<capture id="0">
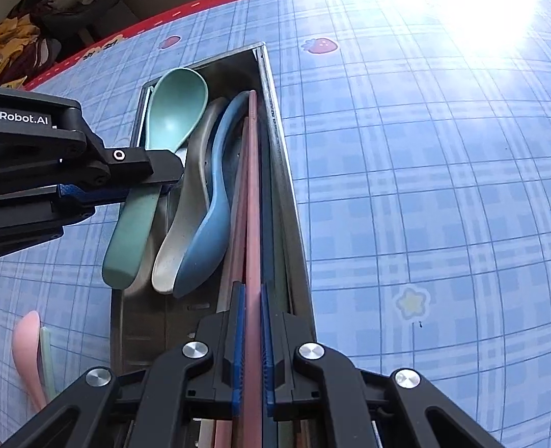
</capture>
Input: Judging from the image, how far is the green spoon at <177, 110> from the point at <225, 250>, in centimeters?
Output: 9.4 cm
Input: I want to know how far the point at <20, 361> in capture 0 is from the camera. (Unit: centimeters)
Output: 16.1 cm
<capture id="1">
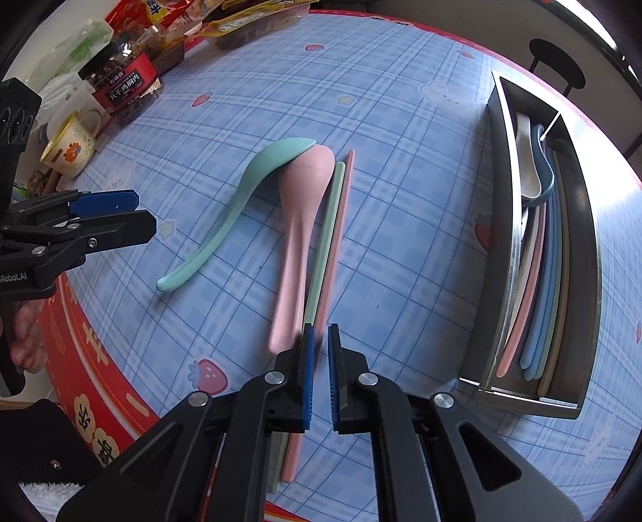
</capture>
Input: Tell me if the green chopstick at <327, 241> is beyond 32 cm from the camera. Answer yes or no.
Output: no
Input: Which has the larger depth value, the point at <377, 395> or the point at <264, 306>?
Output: the point at <264, 306>
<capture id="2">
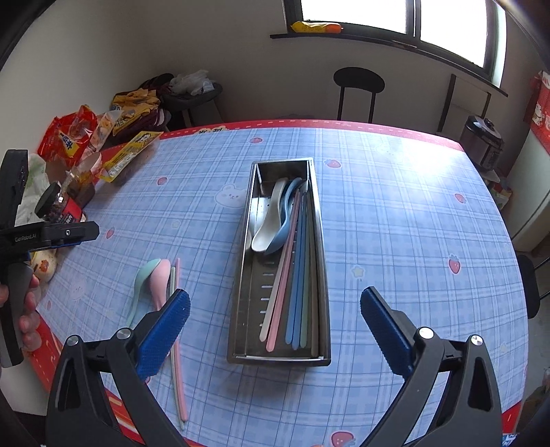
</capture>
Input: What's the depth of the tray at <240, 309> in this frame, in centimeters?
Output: 21.0 cm
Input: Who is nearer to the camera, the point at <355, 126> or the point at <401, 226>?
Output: the point at <401, 226>
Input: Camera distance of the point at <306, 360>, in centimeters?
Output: 16.3 cm
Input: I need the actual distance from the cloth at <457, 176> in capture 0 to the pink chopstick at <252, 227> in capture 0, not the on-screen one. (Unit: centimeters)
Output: 12.3 cm
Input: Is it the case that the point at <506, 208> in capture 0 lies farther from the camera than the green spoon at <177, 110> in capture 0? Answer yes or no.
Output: no
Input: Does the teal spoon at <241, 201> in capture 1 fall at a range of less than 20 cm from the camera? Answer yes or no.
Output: yes
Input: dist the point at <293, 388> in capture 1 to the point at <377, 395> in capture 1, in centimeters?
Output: 2.9 cm
